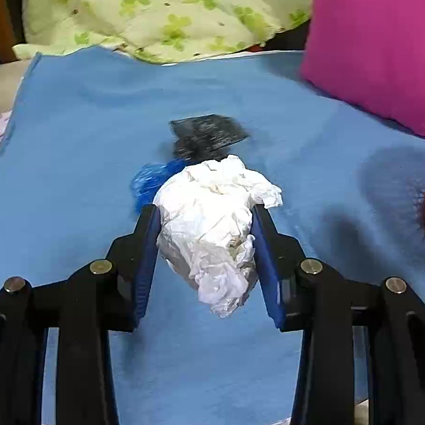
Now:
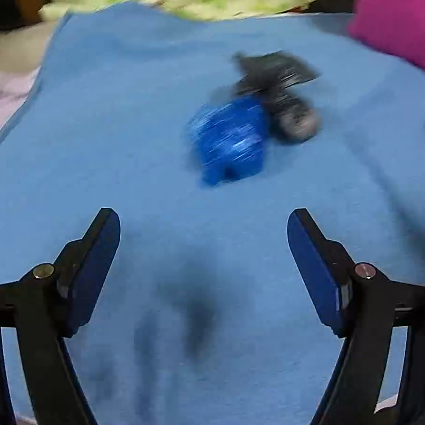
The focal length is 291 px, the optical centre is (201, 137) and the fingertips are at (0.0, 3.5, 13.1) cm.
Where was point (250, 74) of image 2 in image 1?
[184, 136]
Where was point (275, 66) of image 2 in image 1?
[208, 128]
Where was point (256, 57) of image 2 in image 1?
[193, 118]
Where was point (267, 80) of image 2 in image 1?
[198, 142]
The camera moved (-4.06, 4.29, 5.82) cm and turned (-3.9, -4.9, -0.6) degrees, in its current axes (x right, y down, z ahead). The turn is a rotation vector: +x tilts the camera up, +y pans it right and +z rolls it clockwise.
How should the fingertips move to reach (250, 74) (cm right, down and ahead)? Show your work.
In image 1: (184, 136)
Lens distortion: small
Corrected for the turn = (184, 136) rotated by (3.9, 4.9, 0.6) degrees = (209, 116)
Disparity in y = 116 − 74 = 42 px
Pixels from centre = 116 − 137 = -21 px
Depth = (focal length × move down − pixels from centre × move ahead) ÷ disparity = (291 × 4.29 − (-21) × 5.82) ÷ 42 = (1248.39 − (-122.22)) ÷ 42 = 1370.61 ÷ 42 = 32.6 cm
Right of the camera ≈ 5.7 cm
Down from the camera ≈ -7.3 cm
From the fingertips = (right, down, depth) − fingertips = (5.7, -7.3, 32.6) − (0.0, 3.5, 13.1) = (5.7, -10.8, 19.5) cm
Would closing now pinch that exact spot? no
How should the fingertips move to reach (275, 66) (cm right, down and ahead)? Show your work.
In image 1: (208, 128)
Lens distortion: small
Corrected for the turn = (208, 128) rotated by (3.9, 4.9, 0.6) degrees = (233, 108)
Disparity in x = 233 − 275 = -42 px
Pixels from centre = 233 − 201 = 32 px
Depth = (focal length × move right − pixels from centre × move ahead) ÷ disparity = (291 × (-4.06) − 32 × 5.82) ÷ (-42) = (-1181.46 − 186.24) ÷ (-42) = -1367.7 ÷ (-42) = 32.6 cm
Right of the camera ≈ 8.6 cm
Down from the camera ≈ -8.4 cm
From the fingertips = (right, down, depth) − fingertips = (8.6, -8.4, 32.6) − (0.0, 3.5, 13.1) = (8.6, -11.9, 19.5) cm
Would closing now pinch that exact spot? no
